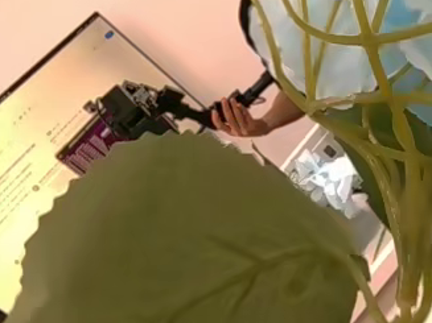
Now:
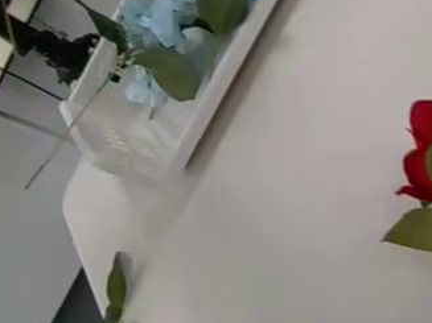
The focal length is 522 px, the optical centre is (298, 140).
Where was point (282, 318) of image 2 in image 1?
out of view
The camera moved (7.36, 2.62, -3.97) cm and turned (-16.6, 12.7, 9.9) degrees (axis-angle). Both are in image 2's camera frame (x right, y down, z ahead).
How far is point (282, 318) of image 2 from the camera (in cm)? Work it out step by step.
Match in image 1: out of view, so can't triangulate
Estimated depth ~ 45.6 cm
